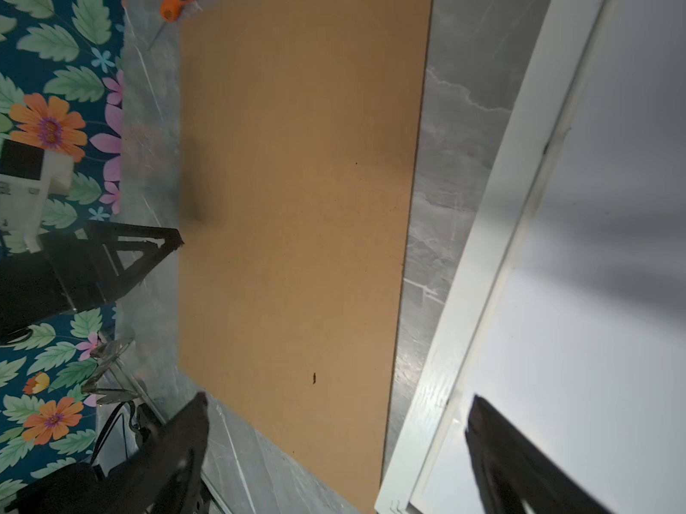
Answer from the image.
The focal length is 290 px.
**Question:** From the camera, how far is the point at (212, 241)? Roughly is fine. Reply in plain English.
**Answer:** The camera is 33 cm from the point at (212, 241).

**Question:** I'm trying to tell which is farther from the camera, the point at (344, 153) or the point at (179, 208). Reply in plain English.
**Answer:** The point at (179, 208), it's more distant.

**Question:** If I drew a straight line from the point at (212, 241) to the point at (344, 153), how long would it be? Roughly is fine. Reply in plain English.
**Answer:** 20 cm or so.

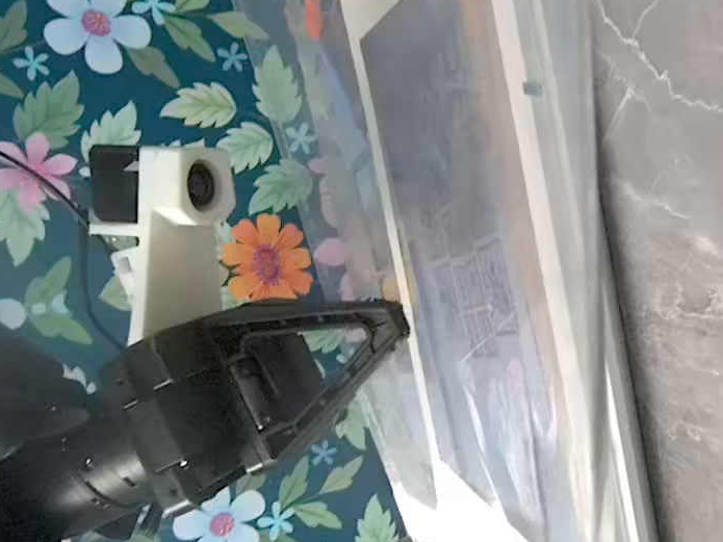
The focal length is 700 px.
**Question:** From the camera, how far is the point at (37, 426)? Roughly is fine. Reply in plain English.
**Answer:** The camera is 35 cm from the point at (37, 426).

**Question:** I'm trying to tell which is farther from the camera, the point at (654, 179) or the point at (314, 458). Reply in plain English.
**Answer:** The point at (314, 458), it's more distant.

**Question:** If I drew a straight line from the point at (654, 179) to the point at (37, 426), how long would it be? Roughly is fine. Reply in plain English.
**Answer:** 28 cm or so.

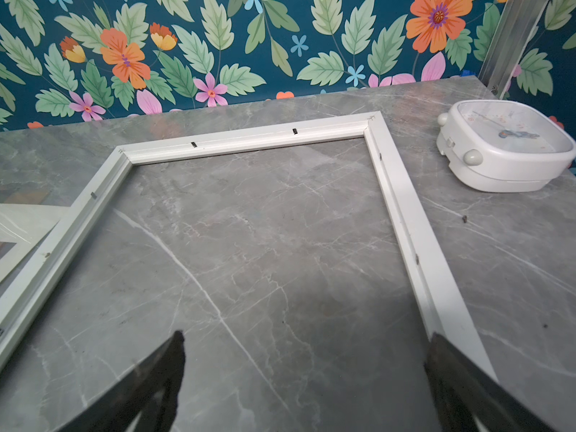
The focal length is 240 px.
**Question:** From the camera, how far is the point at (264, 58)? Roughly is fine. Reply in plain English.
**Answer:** The camera is 39 cm from the point at (264, 58).

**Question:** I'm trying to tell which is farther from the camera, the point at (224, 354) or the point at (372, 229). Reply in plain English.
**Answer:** The point at (372, 229), it's more distant.

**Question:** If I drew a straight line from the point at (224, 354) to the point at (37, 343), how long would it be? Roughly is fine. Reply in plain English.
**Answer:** 16 cm or so.

